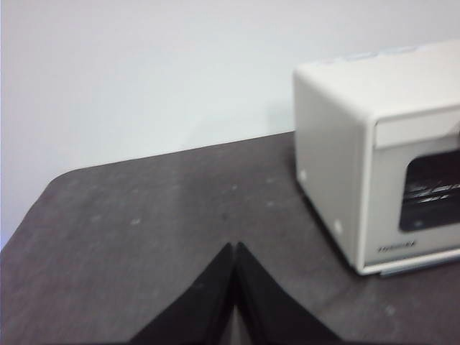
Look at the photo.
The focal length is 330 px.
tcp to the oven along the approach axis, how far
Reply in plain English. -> In the pointing direction, the distance still to close between the jaws and the oven is 15.9cm.
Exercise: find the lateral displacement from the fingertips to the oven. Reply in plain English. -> Compared with the fingertips, the oven sits off to the side by 12.3cm to the right.
